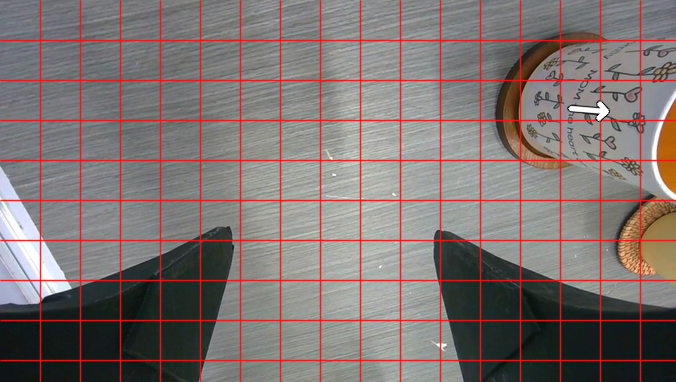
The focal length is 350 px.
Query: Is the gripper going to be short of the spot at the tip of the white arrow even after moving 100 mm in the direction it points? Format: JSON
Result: {"result": false}
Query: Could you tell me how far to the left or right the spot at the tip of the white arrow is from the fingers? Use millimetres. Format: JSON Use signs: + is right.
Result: {"right_mm": 155}
